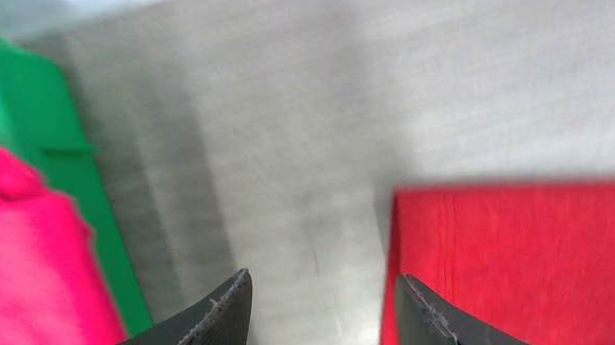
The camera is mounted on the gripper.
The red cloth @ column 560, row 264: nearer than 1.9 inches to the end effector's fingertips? No.
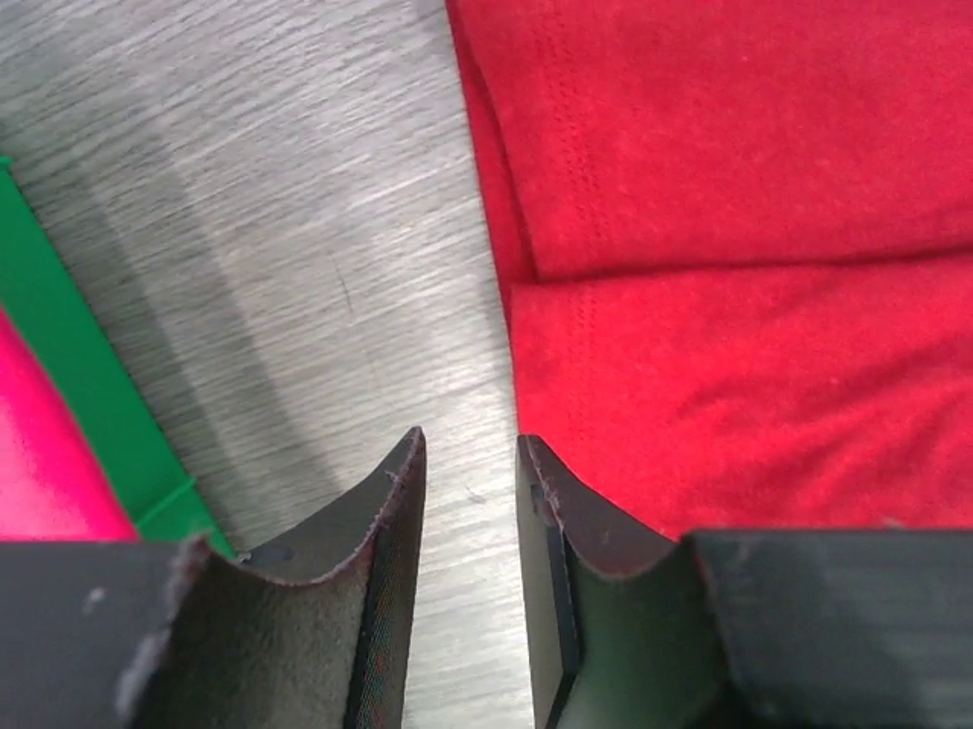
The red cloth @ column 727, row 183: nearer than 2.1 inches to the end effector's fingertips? No.
